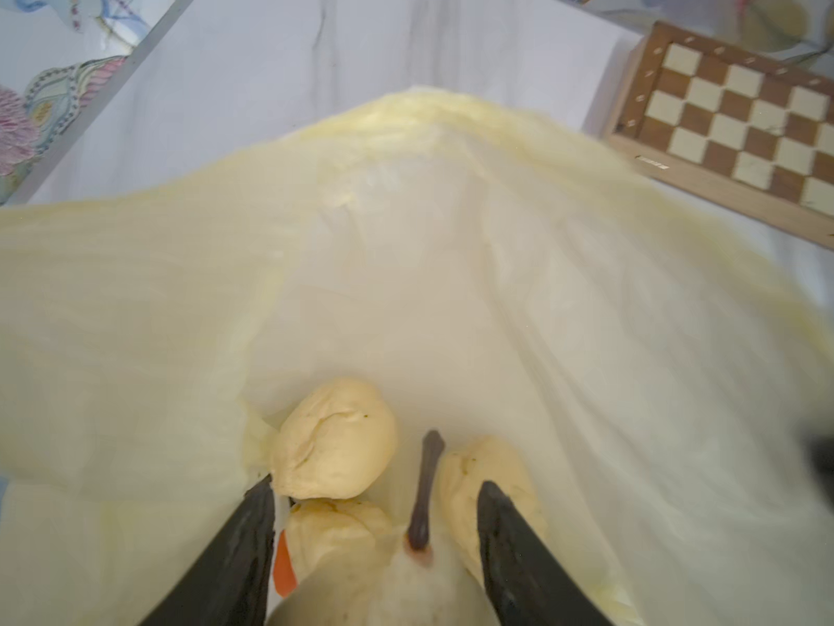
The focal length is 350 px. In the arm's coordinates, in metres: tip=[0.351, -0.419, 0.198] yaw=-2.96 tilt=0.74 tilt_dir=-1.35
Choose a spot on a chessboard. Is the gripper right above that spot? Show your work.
Chessboard: pixel (764, 135)
Going straight down, the gripper lands at: (387, 452)
Gap right in the picture ≈ 0.311 m
Gap up in the picture ≈ 0.223 m
Picture right, in the arm's axes = (cos(yaw), sin(yaw)) = (cos(-2.96), sin(-2.96)) = (-0.984, -0.181)
Picture up, in the arm's axes = (-sin(yaw), cos(yaw)) = (0.181, -0.984)
Move = gap right * picture right + gap up * picture up = 0.311 * (-0.984, -0.181) + 0.223 * (0.181, -0.984) = (-0.266, -0.276) m
Target = tip + move = (0.351, -0.419) + (-0.266, -0.276) = (0.085, -0.695) m
Distance to move = sqrt((-0.266)^2 + (-0.276)^2) = 0.383 m
Lined up (within 0.02 m)? 0.383 >= 0.02, so no
